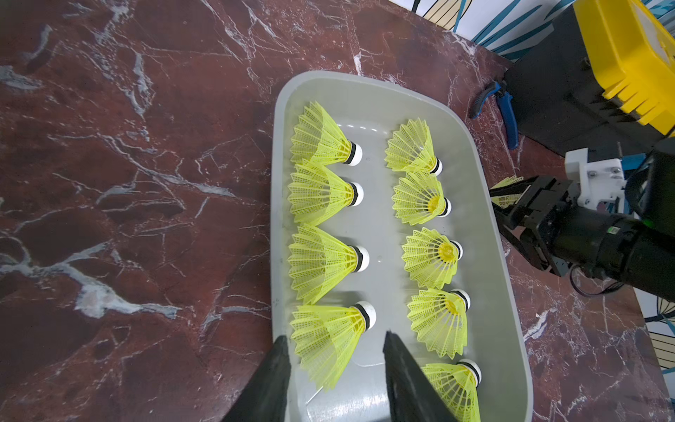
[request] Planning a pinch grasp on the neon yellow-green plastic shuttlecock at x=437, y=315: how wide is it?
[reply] 2.3 inches
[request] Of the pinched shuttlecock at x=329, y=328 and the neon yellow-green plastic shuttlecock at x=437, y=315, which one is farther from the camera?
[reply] the neon yellow-green plastic shuttlecock
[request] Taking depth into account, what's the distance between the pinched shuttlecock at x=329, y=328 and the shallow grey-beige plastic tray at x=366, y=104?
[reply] 9.0 inches
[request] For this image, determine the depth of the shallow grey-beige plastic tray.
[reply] 11.0 inches
